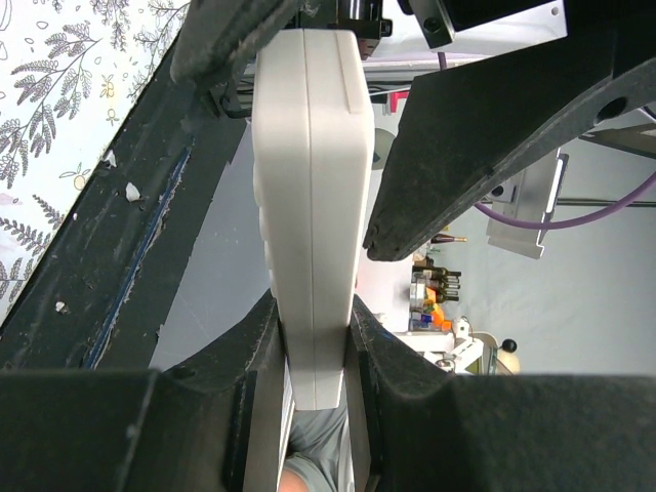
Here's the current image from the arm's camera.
Query: Guess how far the point at (335, 215) is from the lens. In inches, please.
Result: 2.9
Query: Which sits closer to the camera, the point at (281, 287) or the point at (217, 466), in this frame?
Result: point at (217, 466)
Query: How far from the camera would you say the point at (434, 290) is, in inches?
Result: 95.2
Query: Along the viewing direction, how far away is the point at (335, 467), in inches?
Result: 39.8
Query: is the camera less than 5.1 in away from the point at (373, 351)
Result: yes
Query: Along the viewing direction, how far away is the point at (603, 185), in inches?
Result: 104.9
